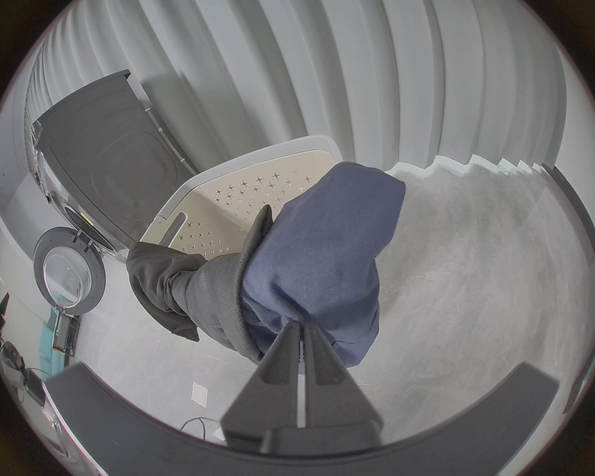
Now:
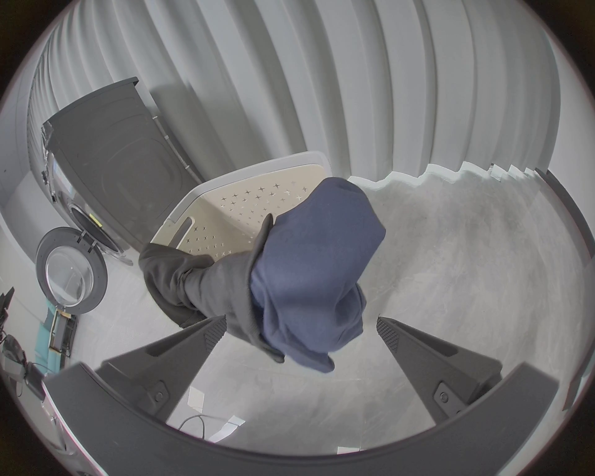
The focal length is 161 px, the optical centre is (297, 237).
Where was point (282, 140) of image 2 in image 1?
[282, 129]
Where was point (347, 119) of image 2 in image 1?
[352, 107]
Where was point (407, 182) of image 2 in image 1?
[415, 173]
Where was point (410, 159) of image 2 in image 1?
[418, 149]
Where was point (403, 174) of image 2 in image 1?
[409, 165]
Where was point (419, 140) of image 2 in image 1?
[427, 129]
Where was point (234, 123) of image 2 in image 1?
[231, 112]
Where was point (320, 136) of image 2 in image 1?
[323, 124]
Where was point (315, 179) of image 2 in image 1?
[321, 166]
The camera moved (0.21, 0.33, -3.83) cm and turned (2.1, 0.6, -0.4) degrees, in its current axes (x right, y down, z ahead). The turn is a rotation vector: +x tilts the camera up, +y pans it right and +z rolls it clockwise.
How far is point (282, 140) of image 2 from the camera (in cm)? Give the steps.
Match in image 1: (282, 129)
Lens distortion: too large to triangulate
Depth ≈ 59.5 cm
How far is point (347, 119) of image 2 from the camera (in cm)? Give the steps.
Match in image 1: (352, 107)
Lens distortion: too large to triangulate
Depth ≈ 54.6 cm
